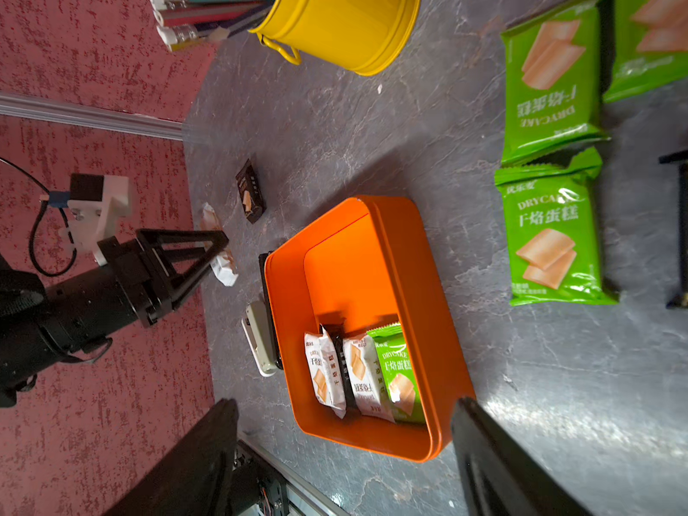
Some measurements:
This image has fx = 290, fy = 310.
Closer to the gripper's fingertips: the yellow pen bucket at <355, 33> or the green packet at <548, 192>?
The green packet.
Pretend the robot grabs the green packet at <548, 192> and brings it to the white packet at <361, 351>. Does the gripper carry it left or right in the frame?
Left.
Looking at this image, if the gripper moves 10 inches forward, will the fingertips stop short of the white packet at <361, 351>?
No.
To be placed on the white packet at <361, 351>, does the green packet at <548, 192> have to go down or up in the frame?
Down.
